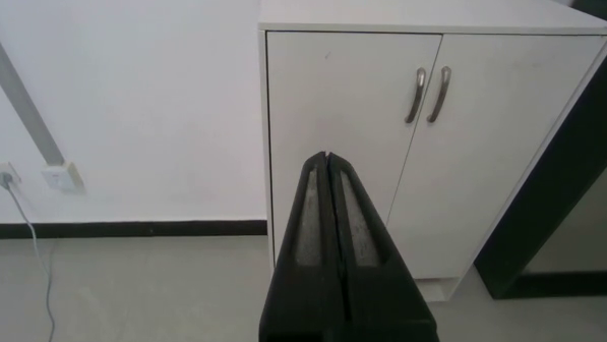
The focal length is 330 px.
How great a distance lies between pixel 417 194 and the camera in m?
0.693

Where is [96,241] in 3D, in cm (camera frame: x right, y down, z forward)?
(-70.8, 24.1, 111.6)

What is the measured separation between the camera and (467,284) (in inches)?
41.99

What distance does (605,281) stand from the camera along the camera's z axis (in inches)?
41.52

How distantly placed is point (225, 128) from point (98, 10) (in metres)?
0.371

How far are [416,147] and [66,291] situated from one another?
1082 millimetres

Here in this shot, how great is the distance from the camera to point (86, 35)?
72.4 cm

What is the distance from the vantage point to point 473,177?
0.674m

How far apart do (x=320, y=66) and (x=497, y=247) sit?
839 mm

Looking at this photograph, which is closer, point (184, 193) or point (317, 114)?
point (317, 114)

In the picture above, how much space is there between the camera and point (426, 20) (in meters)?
0.479

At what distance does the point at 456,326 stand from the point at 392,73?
82.2 centimetres

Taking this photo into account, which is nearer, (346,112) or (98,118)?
(346,112)

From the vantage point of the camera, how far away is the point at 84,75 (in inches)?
30.71

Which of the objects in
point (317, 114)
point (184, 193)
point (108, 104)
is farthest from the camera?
point (184, 193)

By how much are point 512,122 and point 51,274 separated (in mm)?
1310

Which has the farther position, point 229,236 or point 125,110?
point 229,236

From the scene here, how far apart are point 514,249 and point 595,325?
1.292 ft

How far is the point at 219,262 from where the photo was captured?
42.54 inches

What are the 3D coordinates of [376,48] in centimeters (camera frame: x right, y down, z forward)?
(10.4, -17.5, 48.0)

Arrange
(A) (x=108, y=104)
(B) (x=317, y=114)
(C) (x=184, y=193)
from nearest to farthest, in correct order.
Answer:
(B) (x=317, y=114) < (A) (x=108, y=104) < (C) (x=184, y=193)

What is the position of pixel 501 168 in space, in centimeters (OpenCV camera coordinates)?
(39.3, -0.5, 66.4)

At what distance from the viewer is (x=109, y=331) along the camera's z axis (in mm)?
911
